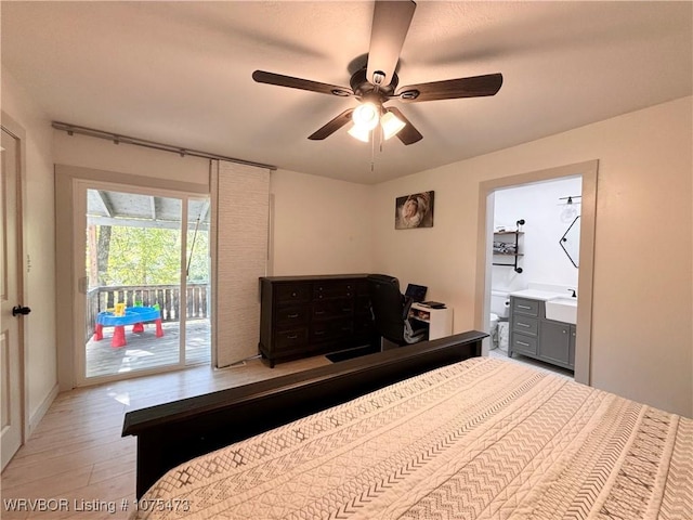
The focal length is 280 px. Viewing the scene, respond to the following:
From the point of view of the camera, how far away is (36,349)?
2.12 meters

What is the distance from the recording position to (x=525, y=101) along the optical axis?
6.25ft

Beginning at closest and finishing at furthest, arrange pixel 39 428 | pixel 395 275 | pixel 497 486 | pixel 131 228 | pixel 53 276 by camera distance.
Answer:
pixel 497 486, pixel 39 428, pixel 53 276, pixel 131 228, pixel 395 275

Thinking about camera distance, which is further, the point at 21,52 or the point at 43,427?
the point at 43,427

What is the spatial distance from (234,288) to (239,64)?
234 centimetres

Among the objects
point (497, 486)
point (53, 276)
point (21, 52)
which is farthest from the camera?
point (53, 276)

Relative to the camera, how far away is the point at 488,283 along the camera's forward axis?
9.93ft

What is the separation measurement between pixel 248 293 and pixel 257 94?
2206 mm

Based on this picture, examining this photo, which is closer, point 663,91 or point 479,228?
point 663,91

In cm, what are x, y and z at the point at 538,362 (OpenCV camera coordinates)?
(235, 125, 348)

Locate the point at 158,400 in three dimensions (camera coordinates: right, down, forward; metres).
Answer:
(-1.65, 1.23, 2.51)

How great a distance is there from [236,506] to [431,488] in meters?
0.54

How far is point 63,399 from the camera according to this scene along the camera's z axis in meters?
2.47

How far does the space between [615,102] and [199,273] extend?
12.9 ft

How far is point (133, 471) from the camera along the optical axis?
171 cm

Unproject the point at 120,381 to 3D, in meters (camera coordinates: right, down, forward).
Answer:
(-2.23, 1.21, 2.82)

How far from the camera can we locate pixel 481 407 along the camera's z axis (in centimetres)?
122

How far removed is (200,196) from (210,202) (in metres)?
0.13

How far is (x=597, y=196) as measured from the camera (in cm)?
221

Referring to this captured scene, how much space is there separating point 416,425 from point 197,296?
2.99 m

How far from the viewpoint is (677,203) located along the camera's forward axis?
1.87 meters

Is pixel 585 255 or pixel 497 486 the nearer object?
pixel 497 486

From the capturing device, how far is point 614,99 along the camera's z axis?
1.87m
